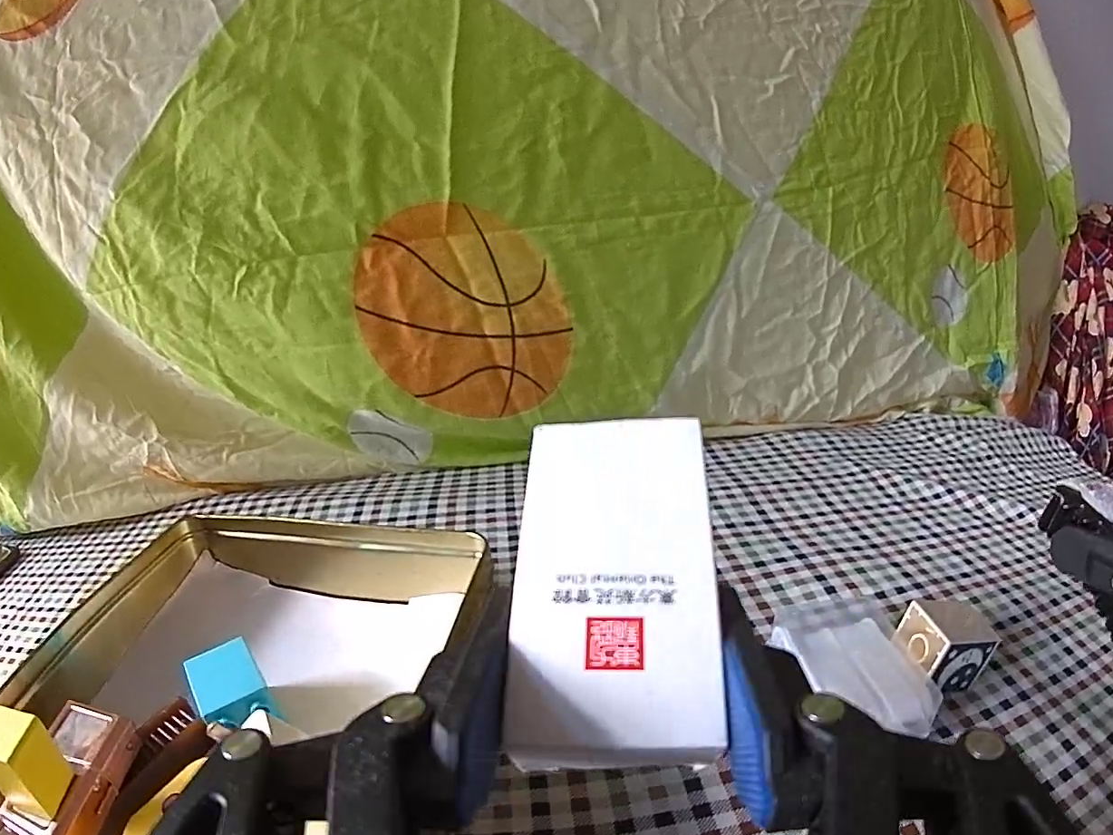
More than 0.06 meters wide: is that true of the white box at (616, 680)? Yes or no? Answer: No
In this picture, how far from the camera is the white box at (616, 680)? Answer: 9.4 centimeters
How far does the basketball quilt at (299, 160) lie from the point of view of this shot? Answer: 28.6 centimeters
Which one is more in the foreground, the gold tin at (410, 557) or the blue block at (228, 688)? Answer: The blue block
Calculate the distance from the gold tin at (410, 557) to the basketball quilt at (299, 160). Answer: 27.3 centimeters
